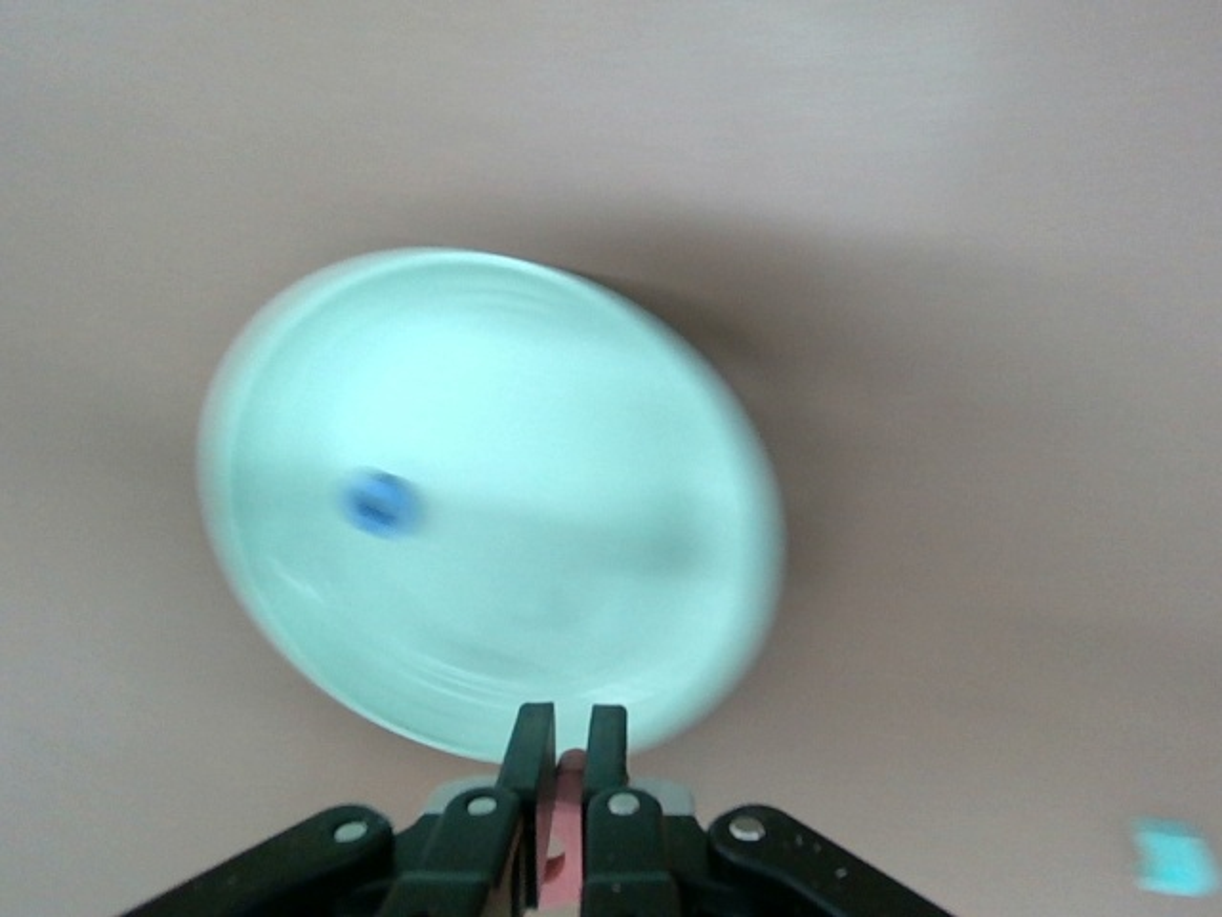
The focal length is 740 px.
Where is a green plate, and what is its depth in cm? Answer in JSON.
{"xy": [485, 495], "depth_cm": 27.7}
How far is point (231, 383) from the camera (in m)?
0.280
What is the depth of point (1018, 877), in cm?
31.7
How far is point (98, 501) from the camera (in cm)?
31.3
